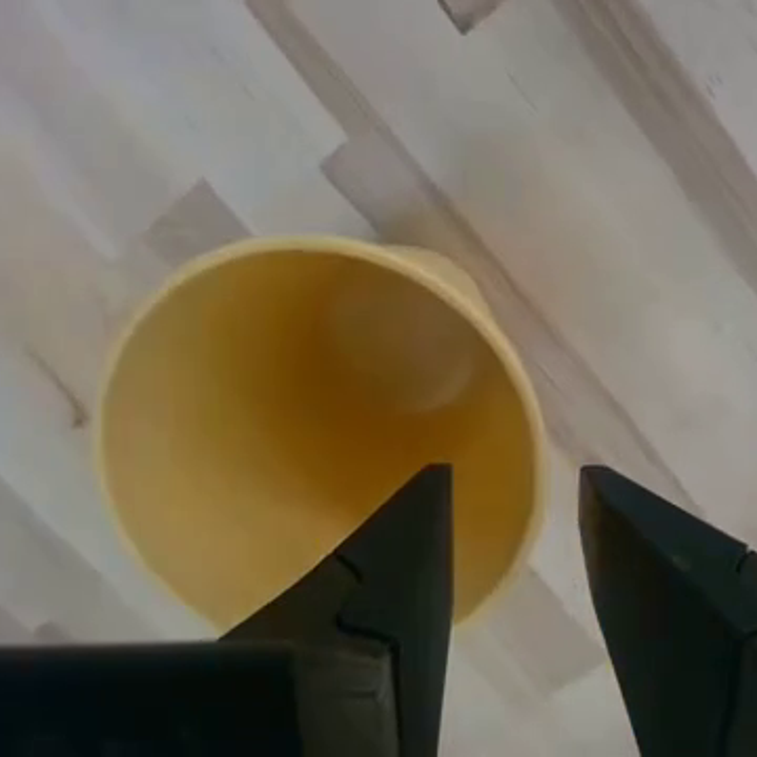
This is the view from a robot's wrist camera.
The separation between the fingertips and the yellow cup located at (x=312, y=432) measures 107 millimeters.
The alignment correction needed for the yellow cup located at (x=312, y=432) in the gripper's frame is 57 millimeters to the left and 29 millimeters down.
